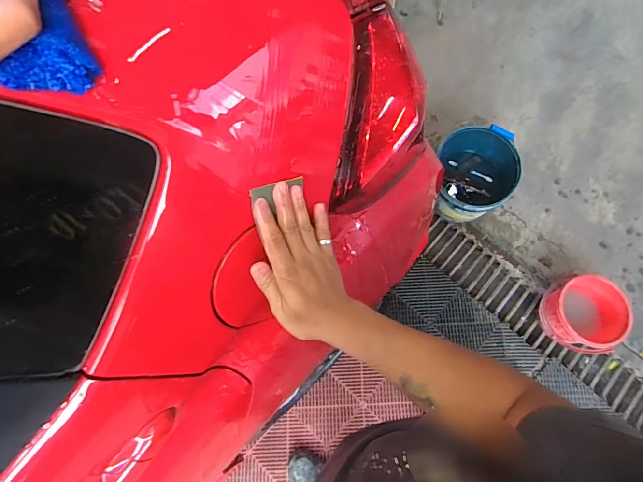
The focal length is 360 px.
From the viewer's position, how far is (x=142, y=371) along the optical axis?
0.404m

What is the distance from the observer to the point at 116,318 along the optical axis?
0.371 m

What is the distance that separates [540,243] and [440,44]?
115.4 cm

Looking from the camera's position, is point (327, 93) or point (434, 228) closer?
point (327, 93)

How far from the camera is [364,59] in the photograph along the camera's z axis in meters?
0.449

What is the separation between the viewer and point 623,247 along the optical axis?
1426 mm

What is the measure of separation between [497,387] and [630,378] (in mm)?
1506

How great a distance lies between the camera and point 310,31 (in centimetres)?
39.4

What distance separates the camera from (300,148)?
42.5 cm

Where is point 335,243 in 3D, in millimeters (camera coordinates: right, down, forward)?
(23, 4, 533)

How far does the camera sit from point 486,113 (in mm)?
1644

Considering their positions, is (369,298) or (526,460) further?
(369,298)

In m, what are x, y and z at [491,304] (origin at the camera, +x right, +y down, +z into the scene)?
(0.719, 0.268, 1.462)

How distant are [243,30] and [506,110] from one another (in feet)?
5.303

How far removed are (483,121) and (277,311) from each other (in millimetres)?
1597

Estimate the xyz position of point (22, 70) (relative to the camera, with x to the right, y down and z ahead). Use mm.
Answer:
(-188, -108, 249)

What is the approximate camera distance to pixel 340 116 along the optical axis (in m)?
0.435

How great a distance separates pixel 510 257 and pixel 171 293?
4.718ft

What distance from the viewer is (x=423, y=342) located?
1.353ft

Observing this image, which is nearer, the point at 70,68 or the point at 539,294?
the point at 70,68

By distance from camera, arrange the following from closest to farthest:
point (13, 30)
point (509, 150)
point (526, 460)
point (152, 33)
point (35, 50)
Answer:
point (13, 30)
point (35, 50)
point (152, 33)
point (526, 460)
point (509, 150)

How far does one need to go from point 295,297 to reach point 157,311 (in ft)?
0.468

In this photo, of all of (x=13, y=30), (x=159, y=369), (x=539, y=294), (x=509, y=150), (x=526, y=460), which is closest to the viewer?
(x=13, y=30)
